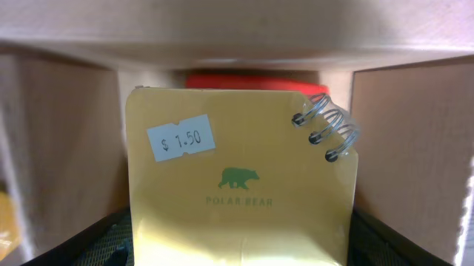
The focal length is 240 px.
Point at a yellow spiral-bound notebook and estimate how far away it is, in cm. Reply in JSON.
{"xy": [242, 177], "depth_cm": 8.1}
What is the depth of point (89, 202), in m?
0.130
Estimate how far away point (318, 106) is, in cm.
7.9
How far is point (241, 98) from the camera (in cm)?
7.8
